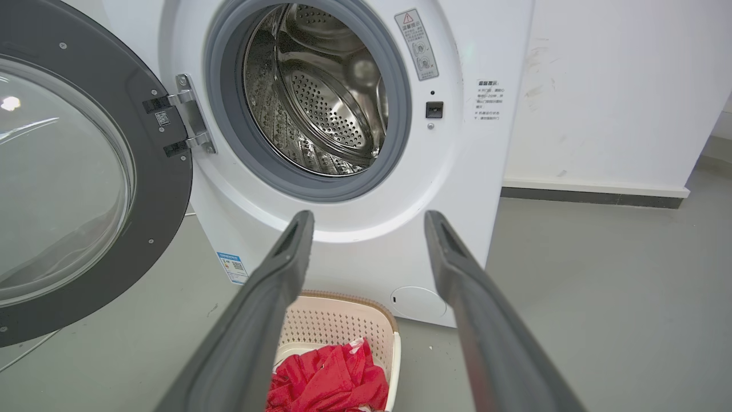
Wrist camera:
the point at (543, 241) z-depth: 0.823m
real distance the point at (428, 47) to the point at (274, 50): 0.568m
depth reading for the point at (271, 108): 0.787m
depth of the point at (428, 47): 0.341m
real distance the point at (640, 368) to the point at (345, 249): 0.614m
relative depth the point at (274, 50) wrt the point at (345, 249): 0.208m
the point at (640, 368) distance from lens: 0.509m
